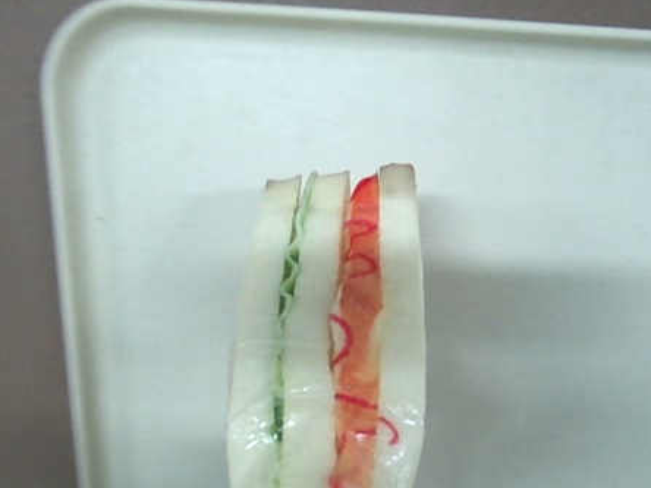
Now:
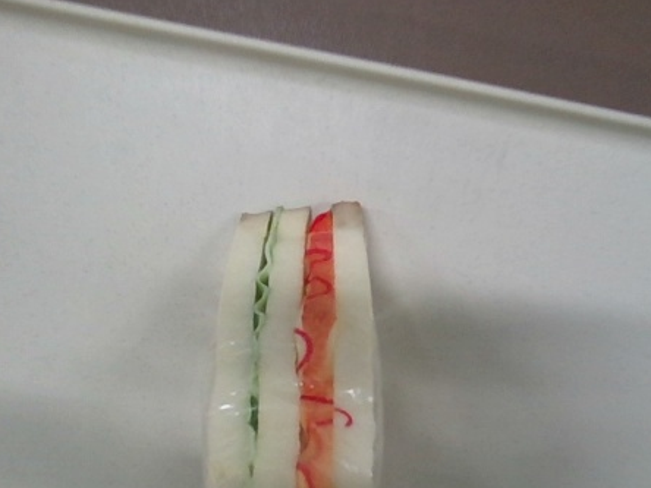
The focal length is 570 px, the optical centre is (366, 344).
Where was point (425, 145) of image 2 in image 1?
[596, 97]
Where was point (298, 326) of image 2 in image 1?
moved
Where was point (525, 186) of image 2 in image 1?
out of view
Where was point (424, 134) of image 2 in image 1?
[594, 86]
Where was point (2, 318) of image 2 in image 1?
[195, 316]
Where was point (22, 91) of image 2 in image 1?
[204, 96]
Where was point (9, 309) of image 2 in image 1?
[202, 307]
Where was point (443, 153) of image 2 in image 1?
[614, 102]
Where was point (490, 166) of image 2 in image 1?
out of view
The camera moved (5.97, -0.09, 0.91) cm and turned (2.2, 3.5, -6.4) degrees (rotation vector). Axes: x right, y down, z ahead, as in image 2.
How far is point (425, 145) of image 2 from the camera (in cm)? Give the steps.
In image 1: (596, 97)
Lens distortion: small
Corrected for the turn = (596, 97) rotated by (-2.2, -3.5, 6.4) degrees = (577, 152)
Parallax in x = 577 - 425 = 152 px
Pixels from centre = 577 - 366 = 211 px
Depth = (focal length * move right - pixels from centre * move ahead) / parallax = (570 * 5.97 - 211 * 0.91) / 152 = (3402.9 - 192.01) / 152 = 3210.89 / 152 = 21.1 cm
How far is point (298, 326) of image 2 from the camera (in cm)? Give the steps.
In image 1: it moved, so can't triangulate
Estimated depth ≈ 16.1 cm
